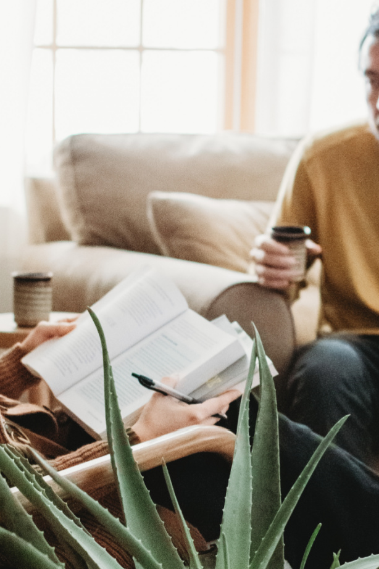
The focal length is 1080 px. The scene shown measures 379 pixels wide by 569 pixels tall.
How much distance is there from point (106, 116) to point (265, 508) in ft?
8.63

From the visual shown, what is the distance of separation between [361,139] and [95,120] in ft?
4.44

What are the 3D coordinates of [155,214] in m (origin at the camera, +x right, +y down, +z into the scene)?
(-0.08, -0.17, 2.60)

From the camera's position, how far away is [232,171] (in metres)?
2.90

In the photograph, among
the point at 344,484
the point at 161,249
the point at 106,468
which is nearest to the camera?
the point at 106,468

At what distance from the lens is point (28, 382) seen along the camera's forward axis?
191 cm

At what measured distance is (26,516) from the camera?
3.45 feet

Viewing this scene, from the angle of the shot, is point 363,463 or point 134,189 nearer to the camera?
point 363,463

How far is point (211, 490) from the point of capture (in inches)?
60.8

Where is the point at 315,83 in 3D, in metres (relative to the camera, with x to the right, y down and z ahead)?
(0.43, -0.67, 3.70)

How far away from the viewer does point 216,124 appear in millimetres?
3817

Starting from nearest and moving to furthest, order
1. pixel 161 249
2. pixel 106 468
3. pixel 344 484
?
pixel 106 468 < pixel 344 484 < pixel 161 249

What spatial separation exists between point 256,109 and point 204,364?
7.21ft

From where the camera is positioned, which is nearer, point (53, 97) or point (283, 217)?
point (283, 217)

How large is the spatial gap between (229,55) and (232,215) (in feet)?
4.23

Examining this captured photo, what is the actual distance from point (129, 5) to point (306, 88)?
642 millimetres

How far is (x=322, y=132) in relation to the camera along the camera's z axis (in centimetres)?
254

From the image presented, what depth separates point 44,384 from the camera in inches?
87.6

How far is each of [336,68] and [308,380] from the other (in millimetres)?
1788

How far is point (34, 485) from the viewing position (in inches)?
43.5

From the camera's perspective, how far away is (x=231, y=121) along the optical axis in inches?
149

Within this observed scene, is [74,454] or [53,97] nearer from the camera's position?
[74,454]

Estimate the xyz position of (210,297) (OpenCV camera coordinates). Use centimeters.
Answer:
(4, 3, 215)
